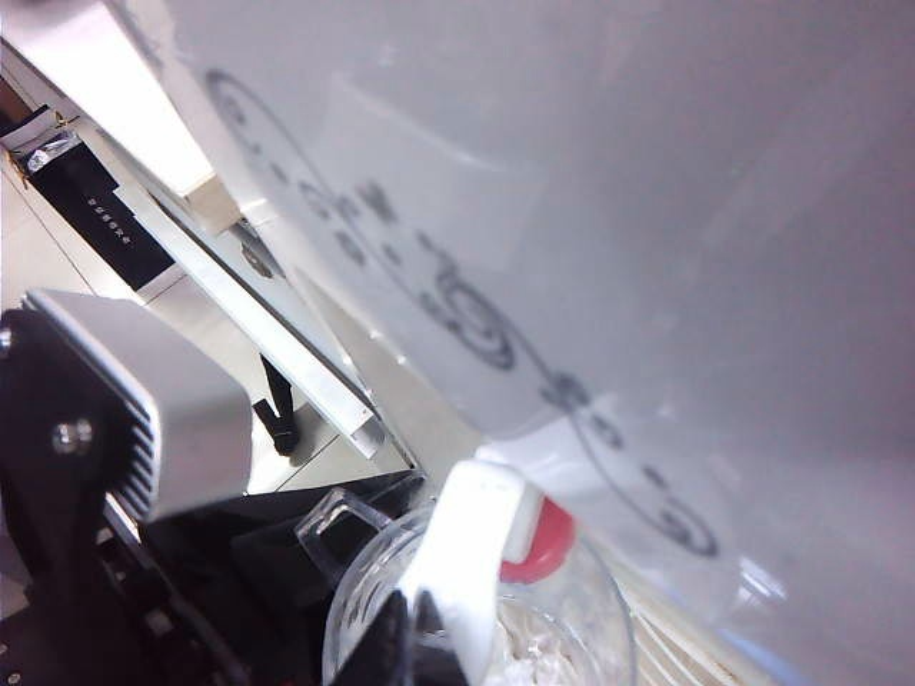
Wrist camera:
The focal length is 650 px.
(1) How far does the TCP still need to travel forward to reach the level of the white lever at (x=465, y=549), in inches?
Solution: Looks like 0.3 inches.
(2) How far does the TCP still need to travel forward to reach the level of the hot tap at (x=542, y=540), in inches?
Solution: Looks like 1.1 inches.
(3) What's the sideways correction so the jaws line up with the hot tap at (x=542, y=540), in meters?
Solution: Roughly 0.024 meters to the right for the hot tap at (x=542, y=540).
